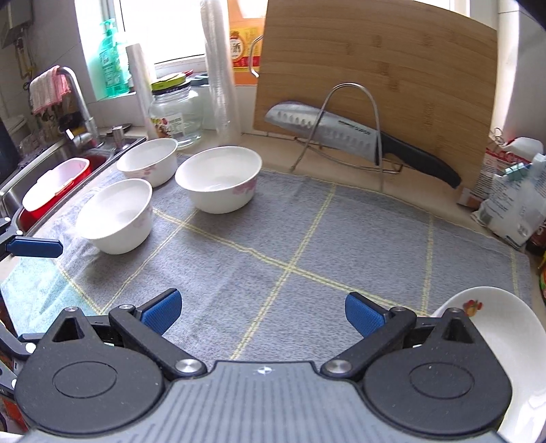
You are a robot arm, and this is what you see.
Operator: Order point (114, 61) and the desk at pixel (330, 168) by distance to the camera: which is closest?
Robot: The desk at pixel (330, 168), by the look of it.
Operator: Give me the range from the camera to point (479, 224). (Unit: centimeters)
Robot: 28.2 centimeters from the camera.
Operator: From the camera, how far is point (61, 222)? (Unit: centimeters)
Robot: Point (61, 222) sits about 34.9 centimeters away.
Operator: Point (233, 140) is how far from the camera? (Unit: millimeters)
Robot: About 469 millimeters.
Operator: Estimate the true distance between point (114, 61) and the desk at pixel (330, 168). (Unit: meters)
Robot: Around 0.737 meters.
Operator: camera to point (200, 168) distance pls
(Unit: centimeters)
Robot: Depth: 35.2 centimeters.
